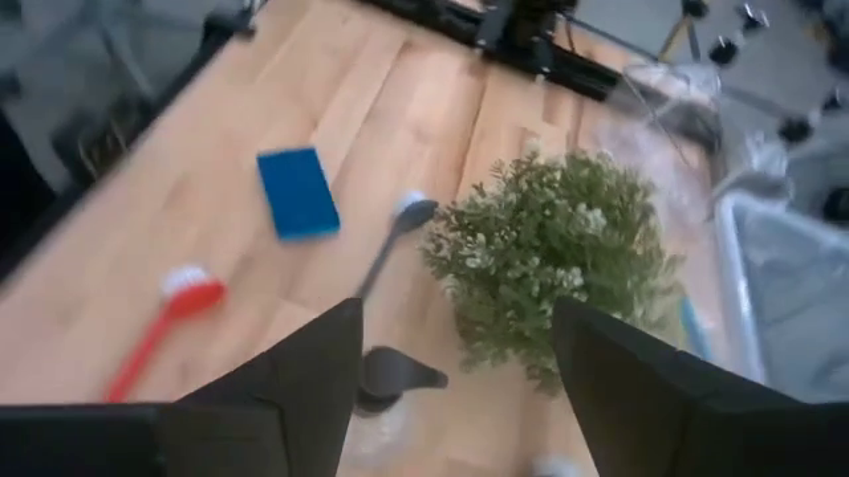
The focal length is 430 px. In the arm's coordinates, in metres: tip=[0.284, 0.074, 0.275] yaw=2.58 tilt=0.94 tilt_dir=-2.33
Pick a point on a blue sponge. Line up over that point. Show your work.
Blue sponge: pixel (305, 213)
Going straight down, the gripper lands at: (382, 399)
Gap right in the image ~ -0.057 m
Gap up in the image ~ 0.210 m
Image right, in the arm's axes = (cos(yaw), sin(yaw)) = (cos(2.58), sin(2.58)) = (-0.846, 0.533)
Image up, in the arm's axes = (-sin(yaw), cos(yaw)) = (-0.533, -0.846)
Move = gap right * image right + gap up * image up = -0.057 * (-0.846, 0.533) + 0.210 * (-0.533, -0.846) = (-0.064, -0.208) m
Goal = tip + move = (0.284, 0.074) + (-0.064, -0.208) = (0.220, -0.134) m
Distance to move = sqrt((-0.064)**2 + (-0.208)**2) = 0.218 m
Already lined up (within 0.02 m)? 0.218 >= 0.02, so no
